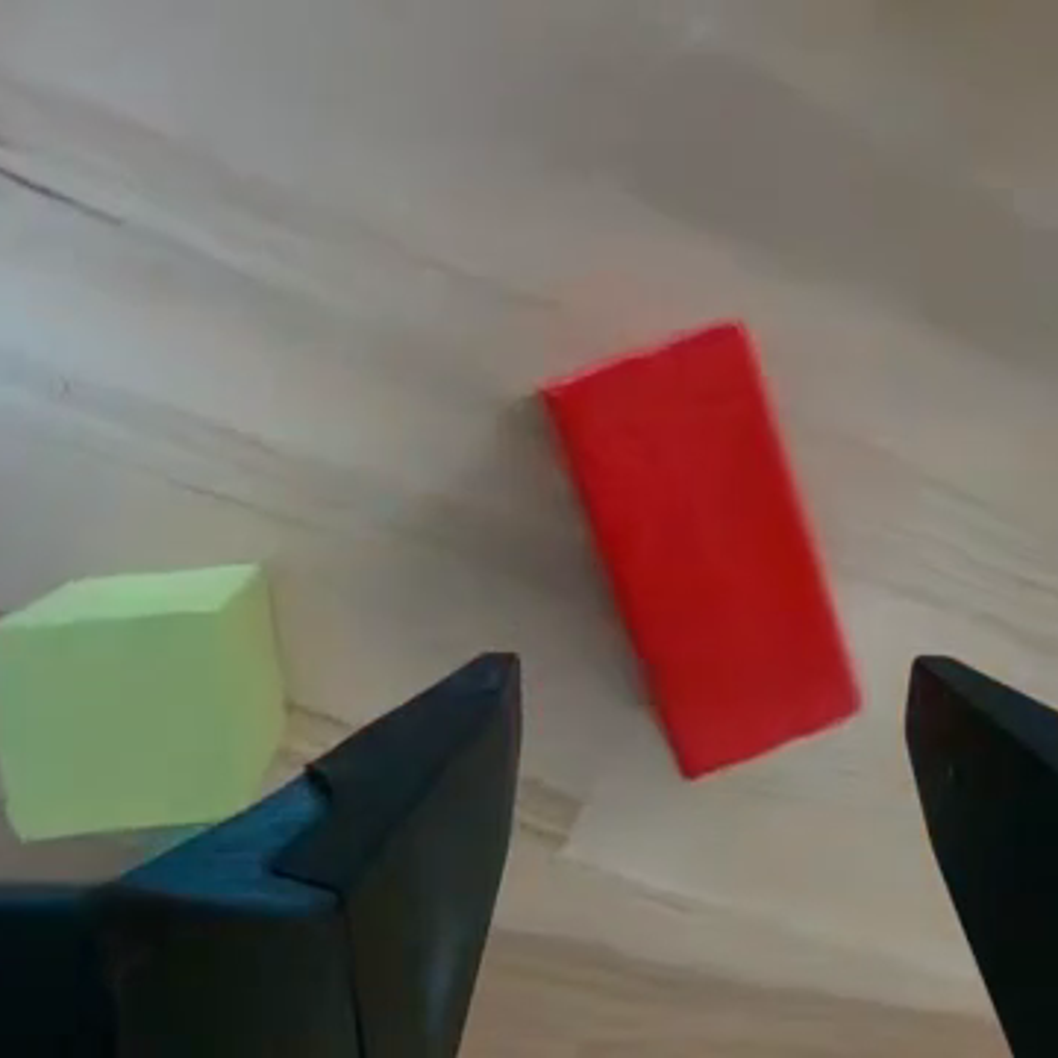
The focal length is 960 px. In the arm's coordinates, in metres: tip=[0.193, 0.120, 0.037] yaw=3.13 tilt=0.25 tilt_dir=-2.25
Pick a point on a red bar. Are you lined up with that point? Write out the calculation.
Red bar: at (697, 545)
Spot straight below the gripper: (692, 650)
Offset right in the picture ≈ 0.000 m
Offset up in the picture ≈ 0.015 m
Picture right, in the arm's axes = (cos(yaw), sin(yaw)) = (cos(3.13), sin(3.13)) = (-1.000, 0.012)
Picture up, in the arm's axes = (-sin(yaw), cos(yaw)) = (-0.012, -1.000)
Move = offset right × picture right + offset up × picture up = 0.000 × (-1.000, 0.012) + 0.015 × (-0.012, -1.000) = (0.000, -0.015) m
New position = tip + move = (0.193, 0.120) + (0.000, -0.015) = (0.193, 0.105) m
Length of the move = √(0.000² + (-0.015)²) = 0.015 m
Lined up (within 0.02 m)? 0.015 < 0.02, so yes
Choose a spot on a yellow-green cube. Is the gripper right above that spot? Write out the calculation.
Yellow-green cube: at (130, 697)
Spot straight below the gripper: (692, 650)
Offset right in the picture ≈ -0.074 m
Offset up in the picture ≈ -0.003 m
Picture right, in the arm's axes = (cos(yaw), sin(yaw)) = (cos(3.13), sin(3.13)) = (-1.000, 0.012)
Picture up, in the arm's axes = (-sin(yaw), cos(yaw)) = (-0.012, -1.000)
Move = offset right × picture right + offset up × picture up = -0.074 × (-1.000, 0.012) + (-0.003) × (-0.012, -1.000) = (0.074, 0.002) m
New position = tip + move = (0.193, 0.120) + (0.074, 0.002) = (0.267, 0.122) m
Length of the move = √(0.074² + 0.002²) = 0.074 m
Lined up (within 0.02 m)? 0.074 ≥ 0.02, so no
